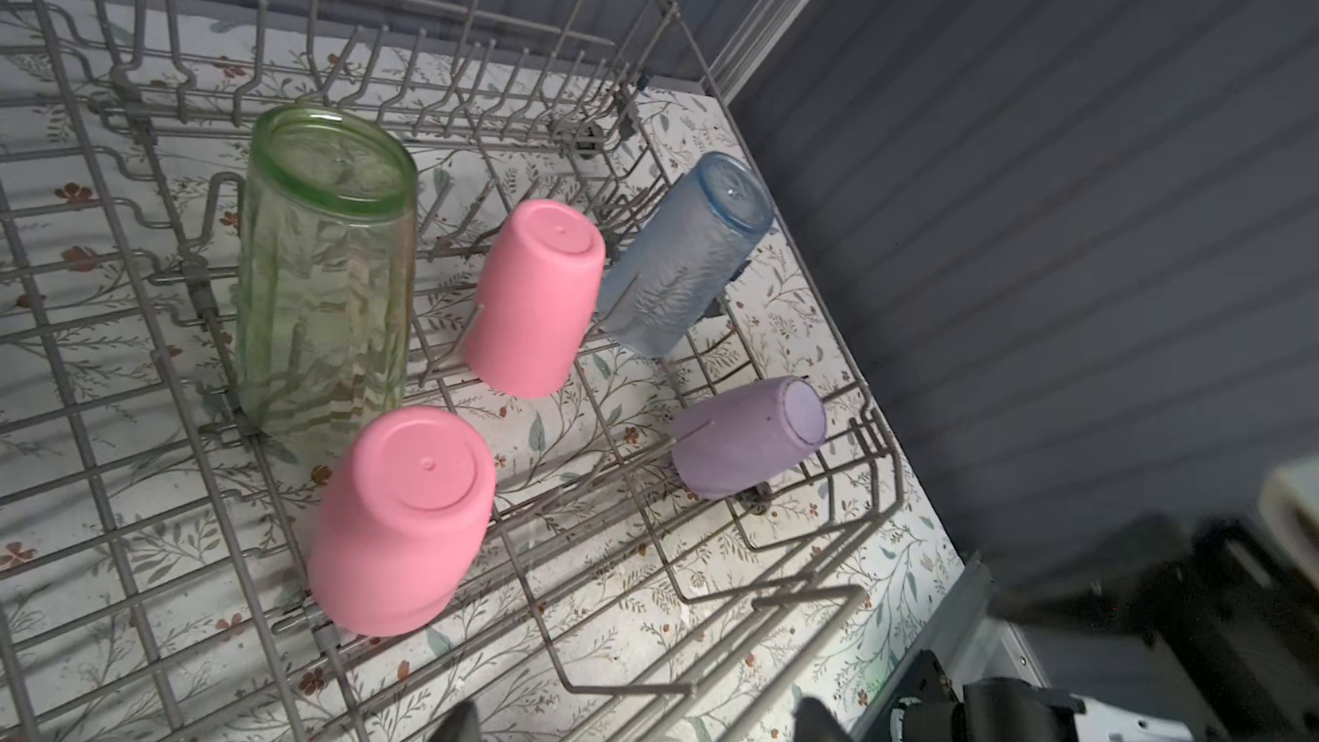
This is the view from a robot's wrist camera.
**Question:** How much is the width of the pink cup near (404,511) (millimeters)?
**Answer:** 65 millimeters

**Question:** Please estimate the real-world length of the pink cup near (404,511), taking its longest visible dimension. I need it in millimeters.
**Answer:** 106 millimeters

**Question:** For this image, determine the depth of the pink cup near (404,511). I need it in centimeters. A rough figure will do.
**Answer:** 21 centimeters

